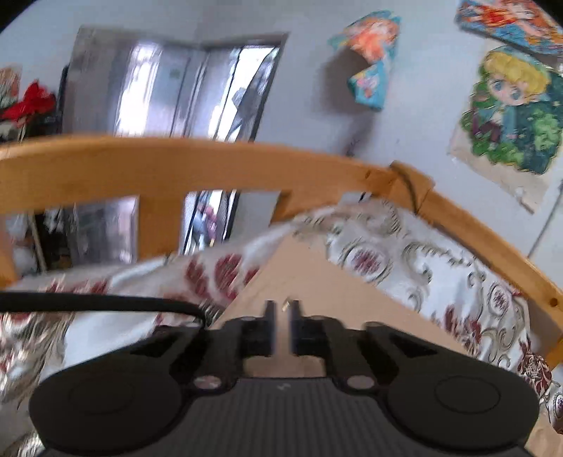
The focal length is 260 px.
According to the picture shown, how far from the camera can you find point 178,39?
1.266 m

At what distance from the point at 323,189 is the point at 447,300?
24.4 centimetres

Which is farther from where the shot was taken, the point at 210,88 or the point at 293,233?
the point at 210,88

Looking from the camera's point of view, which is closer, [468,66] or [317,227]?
[317,227]

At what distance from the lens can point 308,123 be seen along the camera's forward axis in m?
0.779

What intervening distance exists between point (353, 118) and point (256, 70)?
757mm

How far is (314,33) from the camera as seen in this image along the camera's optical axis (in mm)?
695

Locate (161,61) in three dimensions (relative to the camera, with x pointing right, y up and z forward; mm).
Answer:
(-844, 1243, 1311)

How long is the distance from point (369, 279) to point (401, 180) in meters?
0.308

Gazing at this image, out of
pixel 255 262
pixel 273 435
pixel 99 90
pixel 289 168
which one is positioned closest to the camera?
pixel 273 435

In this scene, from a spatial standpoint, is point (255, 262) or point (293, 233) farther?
point (293, 233)

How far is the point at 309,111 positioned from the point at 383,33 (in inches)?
14.54

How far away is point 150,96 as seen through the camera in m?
1.394

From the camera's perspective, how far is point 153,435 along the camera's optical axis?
0.037 m

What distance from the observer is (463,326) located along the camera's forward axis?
306 mm

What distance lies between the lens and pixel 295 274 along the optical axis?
0.275 metres

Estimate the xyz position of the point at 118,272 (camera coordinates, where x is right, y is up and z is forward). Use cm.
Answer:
(-15.2, -2.7, 20.3)

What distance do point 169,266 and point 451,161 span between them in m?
0.594

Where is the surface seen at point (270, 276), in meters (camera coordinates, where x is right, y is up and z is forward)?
(-0.014, -0.034, 0.263)

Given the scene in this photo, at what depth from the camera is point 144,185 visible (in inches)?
8.15

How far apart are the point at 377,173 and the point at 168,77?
1688 millimetres

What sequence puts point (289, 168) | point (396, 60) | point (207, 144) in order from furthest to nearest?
point (396, 60) → point (289, 168) → point (207, 144)

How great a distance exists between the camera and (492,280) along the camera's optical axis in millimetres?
366
